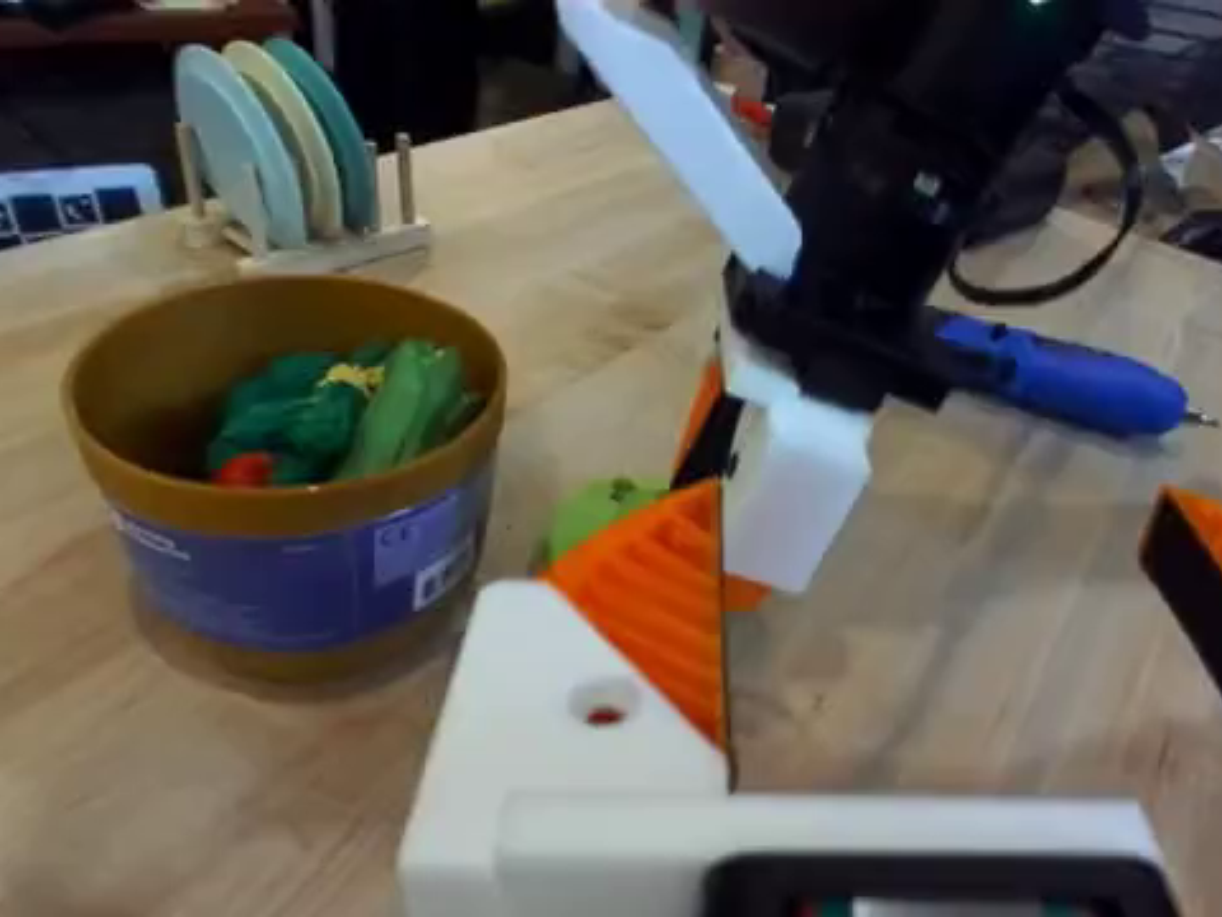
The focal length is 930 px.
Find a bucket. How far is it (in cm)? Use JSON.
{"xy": [299, 576], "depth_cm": 28.6}
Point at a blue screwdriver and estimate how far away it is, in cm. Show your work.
Pixel: (1073, 383)
Edges: (1064, 422), (1087, 346)
Size in the image = sqrt((1087 - 1064)**2 + (422 - 346)**2) = 79 px
Real size ~ 4.7 cm
Distance from the camera = focal length * real size / size in the image = 930 * 4.7 / 79 = 55.3 cm
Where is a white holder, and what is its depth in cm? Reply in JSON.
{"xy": [332, 255], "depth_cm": 56.8}
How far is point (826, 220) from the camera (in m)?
0.273
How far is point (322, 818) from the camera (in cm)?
29.4
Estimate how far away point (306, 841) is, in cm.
28.7
